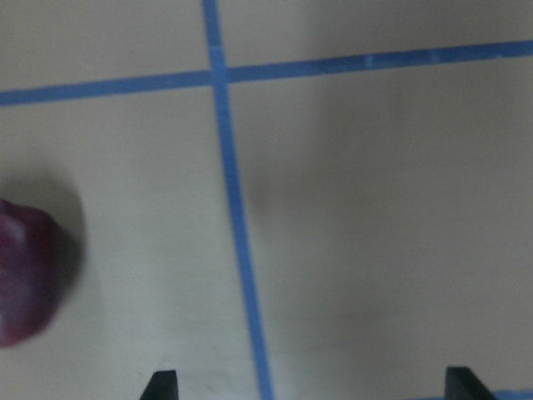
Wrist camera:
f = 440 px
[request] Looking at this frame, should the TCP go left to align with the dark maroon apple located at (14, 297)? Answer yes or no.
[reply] Yes.
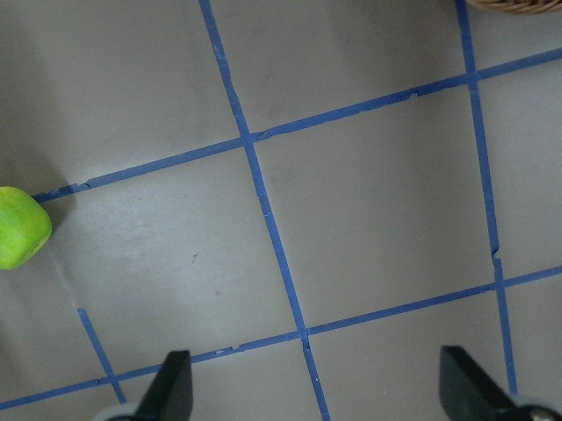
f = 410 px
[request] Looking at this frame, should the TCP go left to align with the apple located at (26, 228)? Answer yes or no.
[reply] Yes.
